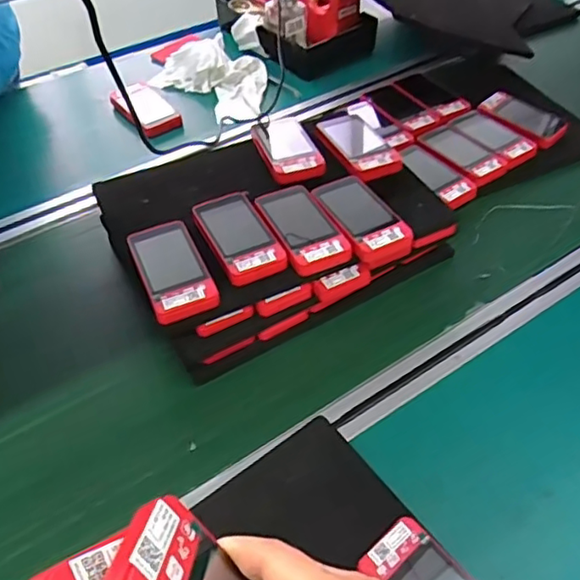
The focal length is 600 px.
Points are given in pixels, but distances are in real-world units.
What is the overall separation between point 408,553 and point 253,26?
0.817m

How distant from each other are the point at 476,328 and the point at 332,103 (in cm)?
43.4

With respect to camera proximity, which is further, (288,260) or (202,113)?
(202,113)

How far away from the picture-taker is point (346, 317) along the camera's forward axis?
66.7 cm

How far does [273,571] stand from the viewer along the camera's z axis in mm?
244

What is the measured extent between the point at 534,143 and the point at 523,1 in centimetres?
40.4

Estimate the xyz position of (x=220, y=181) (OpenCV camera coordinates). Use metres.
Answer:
(-0.083, -0.129, 0.715)

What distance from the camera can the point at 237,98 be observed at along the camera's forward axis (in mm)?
912

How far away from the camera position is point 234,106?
2.970 ft

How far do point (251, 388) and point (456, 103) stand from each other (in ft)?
1.710

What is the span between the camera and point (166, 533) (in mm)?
233

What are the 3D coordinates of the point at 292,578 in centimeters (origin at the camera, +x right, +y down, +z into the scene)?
(0.1, 11.5, 23.9)

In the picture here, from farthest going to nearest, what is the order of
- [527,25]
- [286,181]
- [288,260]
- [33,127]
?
[527,25] > [33,127] > [286,181] > [288,260]

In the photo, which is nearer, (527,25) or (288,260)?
(288,260)

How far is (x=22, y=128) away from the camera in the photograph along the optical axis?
888mm

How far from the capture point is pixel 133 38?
124.1cm

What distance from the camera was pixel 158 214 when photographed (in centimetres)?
68.9

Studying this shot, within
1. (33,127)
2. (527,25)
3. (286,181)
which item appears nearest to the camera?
(286,181)

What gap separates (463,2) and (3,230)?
0.825m

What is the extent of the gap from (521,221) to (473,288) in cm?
10.7

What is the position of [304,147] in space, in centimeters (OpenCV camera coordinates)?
(1.7, -16.7, 70.7)

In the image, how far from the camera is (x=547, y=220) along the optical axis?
2.419ft
